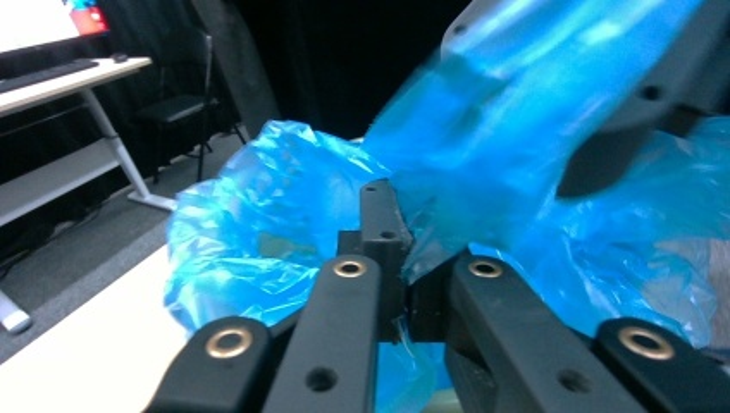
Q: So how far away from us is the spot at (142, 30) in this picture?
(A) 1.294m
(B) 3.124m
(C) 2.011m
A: C
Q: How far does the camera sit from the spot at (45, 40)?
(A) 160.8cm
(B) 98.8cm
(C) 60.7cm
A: A
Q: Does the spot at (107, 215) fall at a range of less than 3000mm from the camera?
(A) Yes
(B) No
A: A
